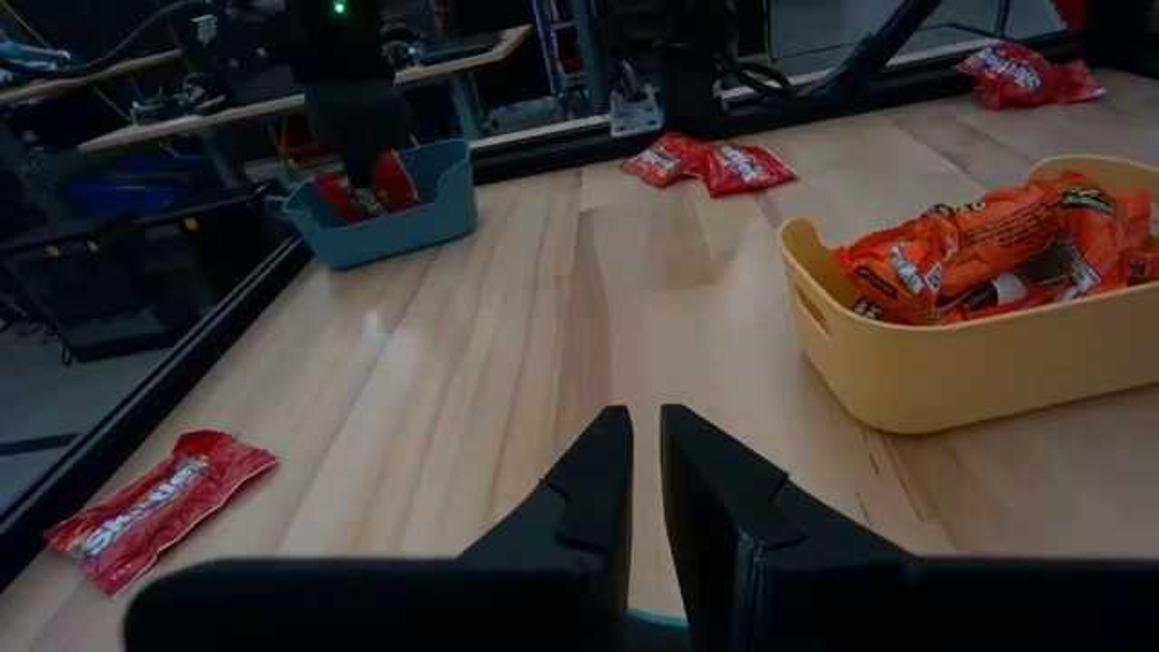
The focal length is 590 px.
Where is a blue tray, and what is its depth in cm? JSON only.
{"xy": [348, 245], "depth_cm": 47.3}
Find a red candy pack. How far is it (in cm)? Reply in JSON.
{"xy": [114, 536], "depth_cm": 26.6}
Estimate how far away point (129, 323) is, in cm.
237.0
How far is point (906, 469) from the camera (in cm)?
21.5
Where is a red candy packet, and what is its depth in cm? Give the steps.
Position in the image: (737, 169)
Opposite edges: (694, 174), (778, 160)
Size in pixels = sqrt((778 - 694)^2 + (174 - 160)^2) = 85 px
Real size: about 6.7 cm
Distance from the camera = focal length * real size / size in pixels = 590 * 6.7 / 85 = 46.5 cm
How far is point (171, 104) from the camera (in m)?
2.465
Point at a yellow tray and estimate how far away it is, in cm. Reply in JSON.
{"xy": [924, 379], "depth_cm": 20.2}
